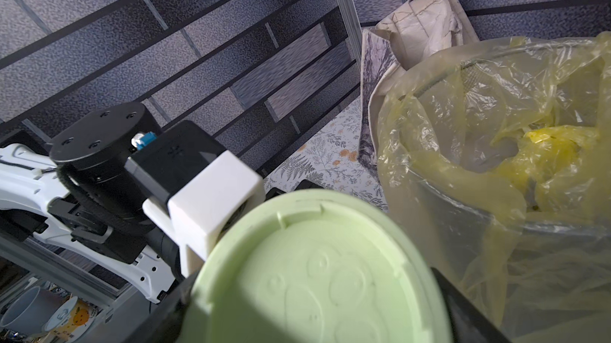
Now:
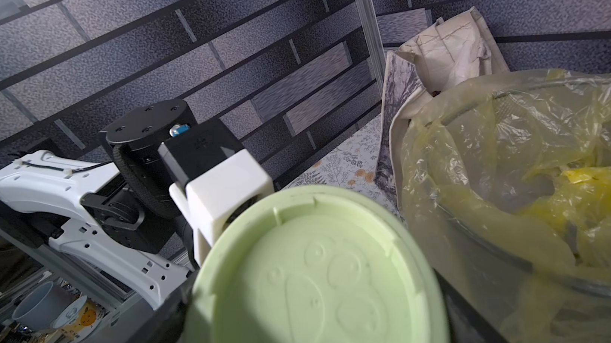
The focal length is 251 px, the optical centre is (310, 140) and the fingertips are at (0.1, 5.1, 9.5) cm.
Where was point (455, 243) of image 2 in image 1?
[425, 203]
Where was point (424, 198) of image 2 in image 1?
[397, 165]
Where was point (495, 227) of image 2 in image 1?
[460, 185]
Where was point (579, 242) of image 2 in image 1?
[537, 194]
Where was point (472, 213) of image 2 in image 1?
[440, 175]
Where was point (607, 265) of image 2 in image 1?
[558, 210]
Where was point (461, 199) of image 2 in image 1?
[431, 163]
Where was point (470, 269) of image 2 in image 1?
[438, 225]
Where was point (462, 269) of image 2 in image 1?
[432, 226]
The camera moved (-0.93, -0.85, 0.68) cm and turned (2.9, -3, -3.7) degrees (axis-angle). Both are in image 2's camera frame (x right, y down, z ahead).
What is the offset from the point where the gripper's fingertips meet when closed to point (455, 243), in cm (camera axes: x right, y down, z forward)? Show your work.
In image 1: (425, 203)
Lens distortion: small
Corrected for the turn = (425, 203) rotated by (-2.9, 3, 3.7) degrees = (438, 227)
Disparity in x = 438 − 455 = -17 px
Pixels from centre = 438 − 310 = 128 px
Depth = (focal length × move right − pixels from centre × move ahead) ÷ disparity = (251 × (-0.93) − 128 × 0.68) ÷ (-17) = (-233.43 − 87.04) ÷ (-17) = -320.47 ÷ (-17) = 18.9 cm
Right of the camera ≈ 10.9 cm
Down from the camera ≈ 7.2 cm
From the fingertips = (right, down, depth) − fingertips = (10.9, 7.2, 18.9) − (0.1, 5.1, 9.5) = (10.8, 2.1, 9.4) cm
Between the fingers? no
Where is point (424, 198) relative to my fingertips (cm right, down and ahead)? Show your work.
In image 1: (397, 165)
Lens distortion: small
Corrected for the turn = (397, 165) rotated by (-2.9, 3, 3.7) degrees = (410, 185)
Disparity in x = 410 − 424 = -14 px
Pixels from centre = 410 − 310 = 100 px
Depth = (focal length × move right − pixels from centre × move ahead) ÷ disparity = (251 × (-0.93) − 100 × 0.68) ÷ (-14) = (-233.43 − 68) ÷ (-14) = -301.43 ÷ (-14) = 21.5 cm
Right of the camera ≈ 9.7 cm
Down from the camera ≈ 4.7 cm
From the fingertips = (right, down, depth) − fingertips = (9.7, 4.7, 21.5) − (0.1, 5.1, 9.5) = (9.6, -0.4, 12.0) cm
Between the fingers? no
